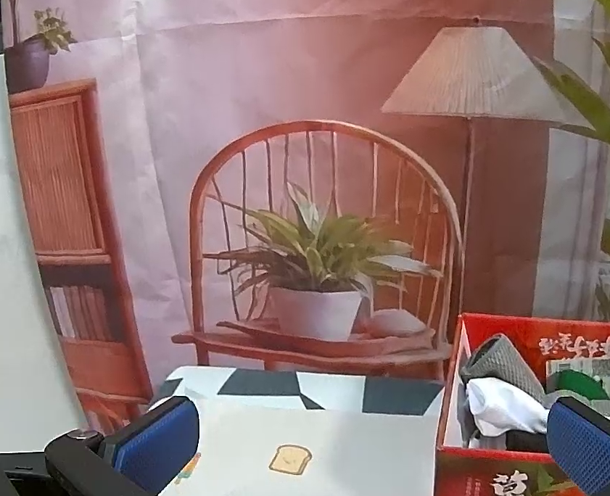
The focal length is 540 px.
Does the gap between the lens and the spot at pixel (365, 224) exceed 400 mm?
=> Yes.
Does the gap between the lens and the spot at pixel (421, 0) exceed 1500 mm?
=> No.
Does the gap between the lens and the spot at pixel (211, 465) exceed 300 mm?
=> Yes.
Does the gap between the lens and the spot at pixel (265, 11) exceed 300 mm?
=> Yes.
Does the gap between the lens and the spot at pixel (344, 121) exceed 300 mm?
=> Yes.
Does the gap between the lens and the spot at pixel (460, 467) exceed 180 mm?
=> Yes.
